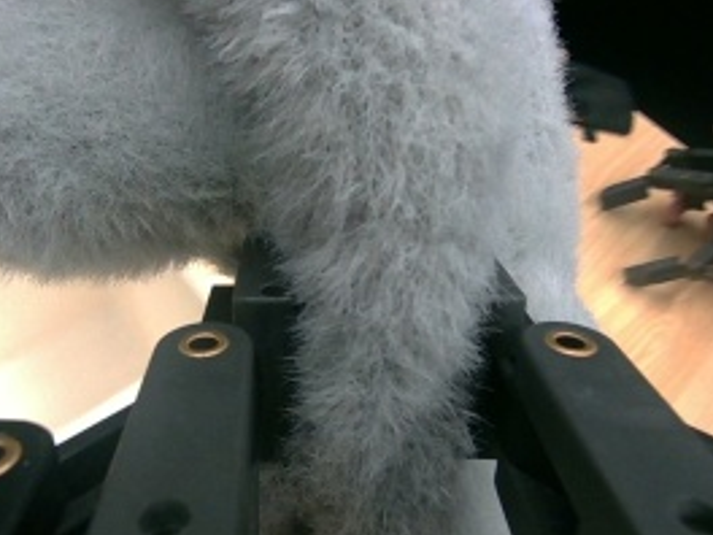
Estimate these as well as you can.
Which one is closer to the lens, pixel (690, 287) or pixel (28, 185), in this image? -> pixel (28, 185)
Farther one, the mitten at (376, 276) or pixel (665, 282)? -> pixel (665, 282)
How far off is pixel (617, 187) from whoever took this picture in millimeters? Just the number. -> 529
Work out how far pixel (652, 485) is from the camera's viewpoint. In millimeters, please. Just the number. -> 56
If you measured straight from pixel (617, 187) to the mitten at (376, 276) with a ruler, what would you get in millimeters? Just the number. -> 504
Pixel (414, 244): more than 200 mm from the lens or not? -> No
